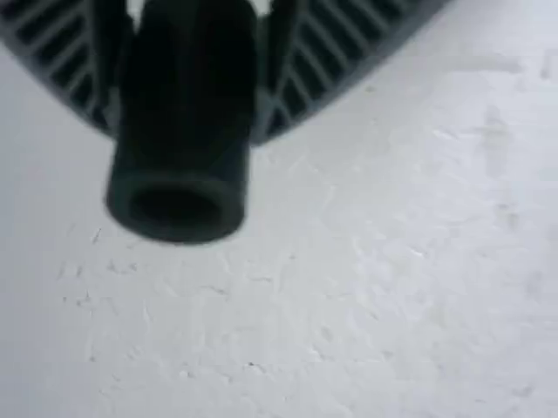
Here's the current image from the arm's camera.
### Range to pixel (253, 360) (millimeters)? Answer in JSON.
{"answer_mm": 295}

### How far is pixel (261, 375) from where the picture was taken (millimeters)? Answer in JSON.
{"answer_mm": 294}

### How far off is pixel (509, 393) from pixel (253, 360) (millimeters)? Answer in JSON.
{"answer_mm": 185}

### How far is pixel (509, 393) from me, looking through this camera (millimeters)? Answer in JSON.
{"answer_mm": 282}

